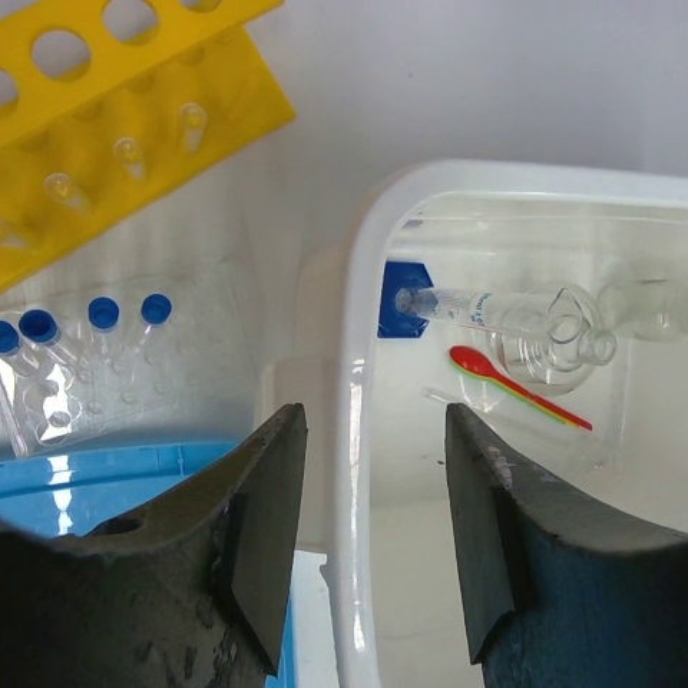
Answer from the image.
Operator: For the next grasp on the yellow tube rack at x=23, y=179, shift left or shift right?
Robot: Left.
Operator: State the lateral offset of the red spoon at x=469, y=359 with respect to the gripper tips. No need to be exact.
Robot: 3 inches to the right.
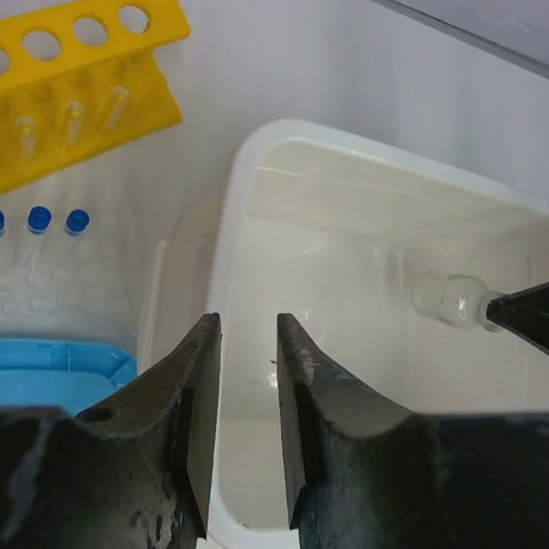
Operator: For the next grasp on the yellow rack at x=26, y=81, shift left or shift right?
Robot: Left.
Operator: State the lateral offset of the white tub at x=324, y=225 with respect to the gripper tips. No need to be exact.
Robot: 3 inches to the right.
